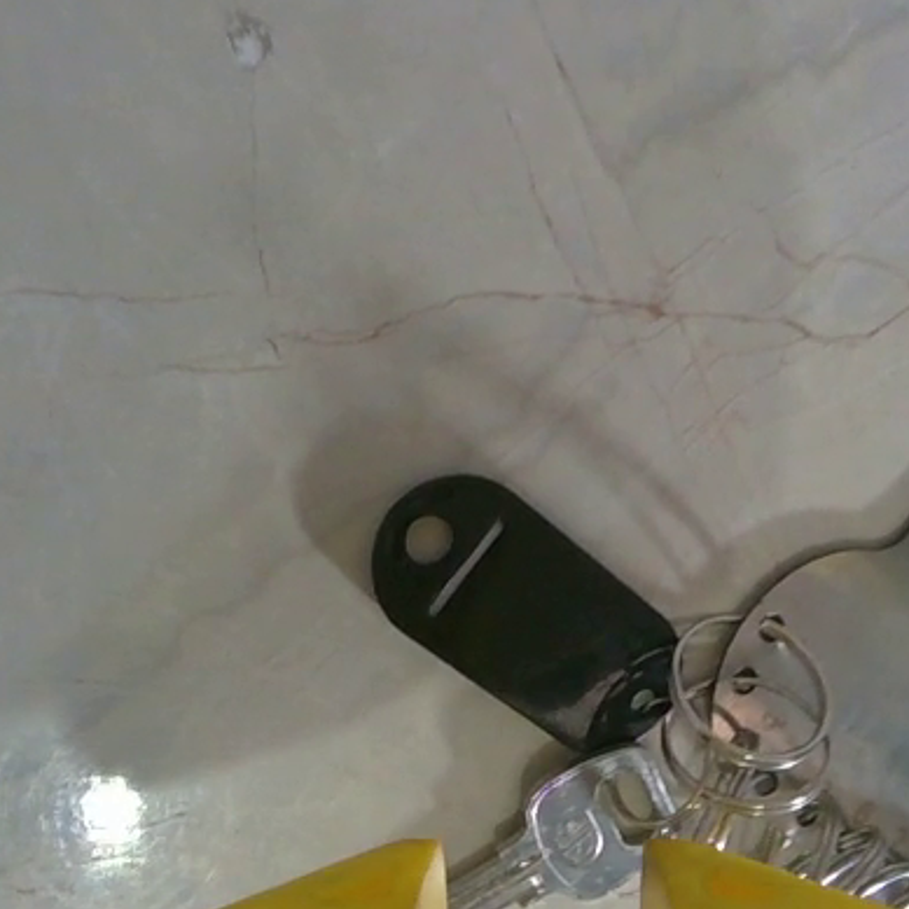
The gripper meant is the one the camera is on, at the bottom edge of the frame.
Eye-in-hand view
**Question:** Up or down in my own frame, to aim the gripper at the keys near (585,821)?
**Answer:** down

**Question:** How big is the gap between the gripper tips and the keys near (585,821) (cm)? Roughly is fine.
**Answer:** about 4 centimetres

